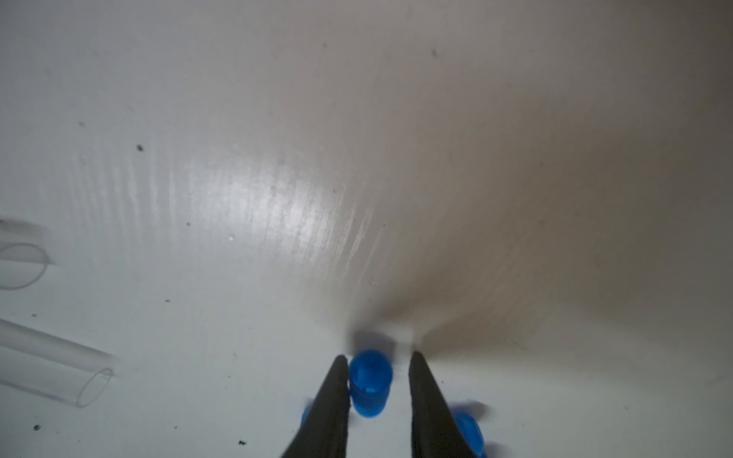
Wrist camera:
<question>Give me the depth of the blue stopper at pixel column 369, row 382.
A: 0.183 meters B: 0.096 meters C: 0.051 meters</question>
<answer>B</answer>
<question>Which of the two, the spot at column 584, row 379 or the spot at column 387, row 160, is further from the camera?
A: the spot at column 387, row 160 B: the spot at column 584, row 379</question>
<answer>B</answer>
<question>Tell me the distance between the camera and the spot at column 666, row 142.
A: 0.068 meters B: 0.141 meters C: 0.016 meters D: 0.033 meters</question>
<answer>A</answer>
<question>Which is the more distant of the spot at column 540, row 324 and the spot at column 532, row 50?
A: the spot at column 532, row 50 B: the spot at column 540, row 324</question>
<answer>B</answer>
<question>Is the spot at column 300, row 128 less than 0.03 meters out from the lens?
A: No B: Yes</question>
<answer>A</answer>
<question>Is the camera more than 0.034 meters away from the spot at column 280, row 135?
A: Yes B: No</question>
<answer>A</answer>
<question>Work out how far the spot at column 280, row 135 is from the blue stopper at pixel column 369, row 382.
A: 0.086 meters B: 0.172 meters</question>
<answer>A</answer>
